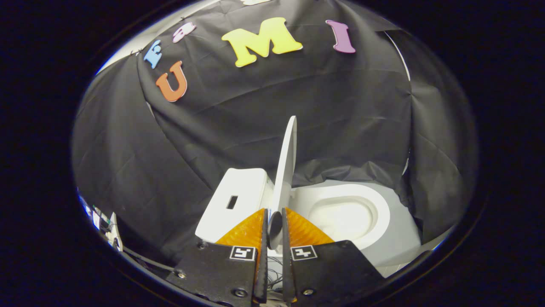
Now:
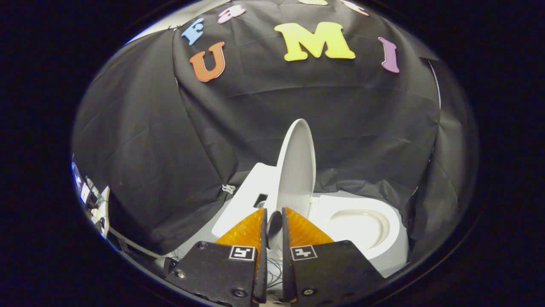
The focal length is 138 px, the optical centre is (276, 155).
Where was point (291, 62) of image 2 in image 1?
[242, 68]
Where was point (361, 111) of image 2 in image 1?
[324, 99]
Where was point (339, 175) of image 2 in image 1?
[322, 164]
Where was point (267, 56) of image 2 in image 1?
[221, 66]
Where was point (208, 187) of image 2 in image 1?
[201, 198]
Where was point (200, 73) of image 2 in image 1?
[168, 94]
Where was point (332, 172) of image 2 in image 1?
[314, 163]
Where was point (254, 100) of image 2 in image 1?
[220, 110]
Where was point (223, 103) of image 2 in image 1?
[194, 119]
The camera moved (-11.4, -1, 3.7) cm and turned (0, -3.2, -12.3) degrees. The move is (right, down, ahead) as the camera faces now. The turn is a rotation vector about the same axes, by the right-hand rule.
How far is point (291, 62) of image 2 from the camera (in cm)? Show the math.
Match in image 1: (242, 68)
Lens distortion: too large to triangulate
Depth ≈ 61.3 cm
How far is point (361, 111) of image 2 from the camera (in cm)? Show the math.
Match in image 1: (324, 99)
Lens distortion: too large to triangulate
Depth ≈ 70.4 cm
